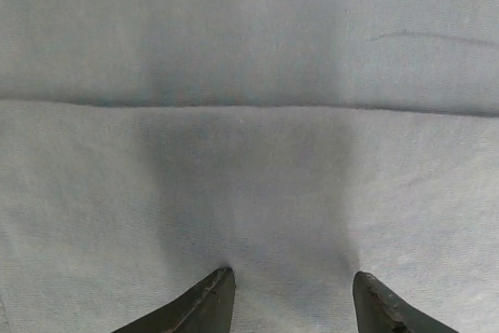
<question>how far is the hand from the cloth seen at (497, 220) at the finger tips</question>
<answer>82 mm in a straight line.</answer>
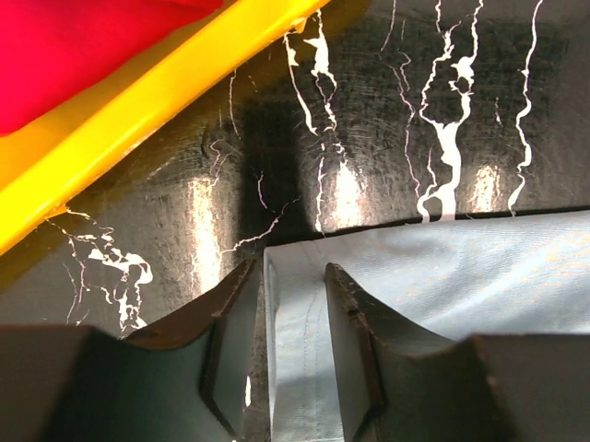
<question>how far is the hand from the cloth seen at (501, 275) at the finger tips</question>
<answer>115 mm in a straight line.</answer>
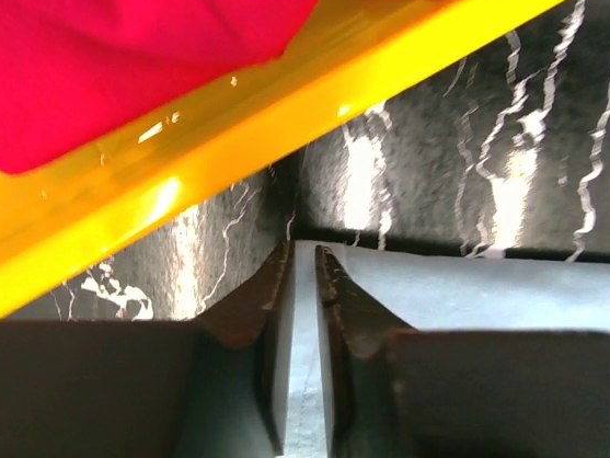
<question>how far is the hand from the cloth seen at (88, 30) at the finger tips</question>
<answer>95 mm in a straight line.</answer>
